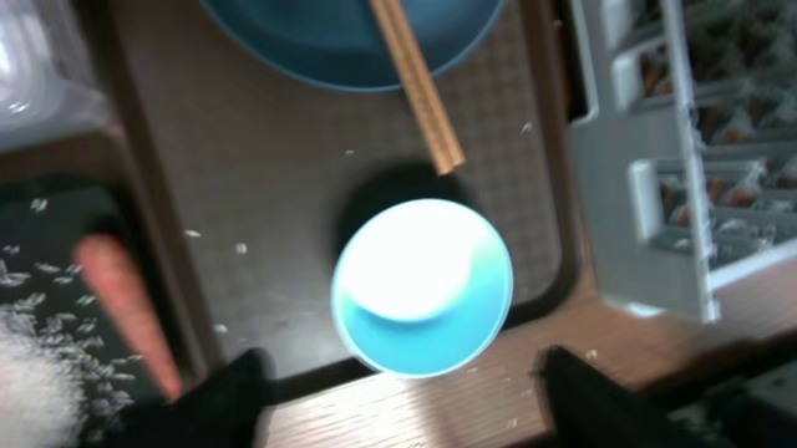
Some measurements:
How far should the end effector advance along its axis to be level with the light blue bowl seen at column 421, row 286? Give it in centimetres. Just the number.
18.7
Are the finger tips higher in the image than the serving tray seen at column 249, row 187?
No
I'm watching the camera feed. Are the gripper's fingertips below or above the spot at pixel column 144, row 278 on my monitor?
Below
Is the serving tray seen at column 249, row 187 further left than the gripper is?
Yes
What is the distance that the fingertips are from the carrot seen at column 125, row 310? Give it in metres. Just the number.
0.227
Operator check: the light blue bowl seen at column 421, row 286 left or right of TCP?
right
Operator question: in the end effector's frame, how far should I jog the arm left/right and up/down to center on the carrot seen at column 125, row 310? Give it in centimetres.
left 16.9, then down 8.3
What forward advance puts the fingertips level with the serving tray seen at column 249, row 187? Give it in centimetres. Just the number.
18.8
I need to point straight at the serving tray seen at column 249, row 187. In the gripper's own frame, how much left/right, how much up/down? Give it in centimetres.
left 10.3, then down 2.6
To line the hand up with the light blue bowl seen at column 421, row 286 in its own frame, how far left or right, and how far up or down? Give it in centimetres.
right 1.6, then down 10.7
